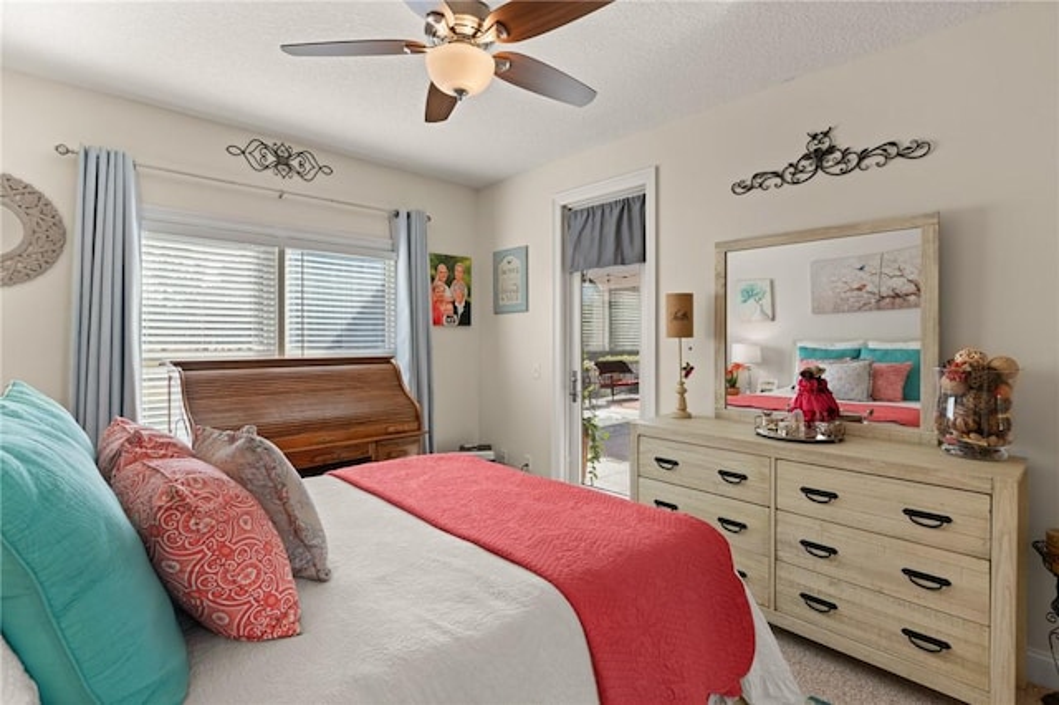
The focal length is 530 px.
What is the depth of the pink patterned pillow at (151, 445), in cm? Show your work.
Edges: (101, 474), (188, 445)
Real span ≈ 23.6 cm
Span in pixels = √((188 - 101)² + (474 - 445)²) = 92 px
Depth = focal length × real span / span in pixels = 530 × 23.6 / 92 = 136.0 cm
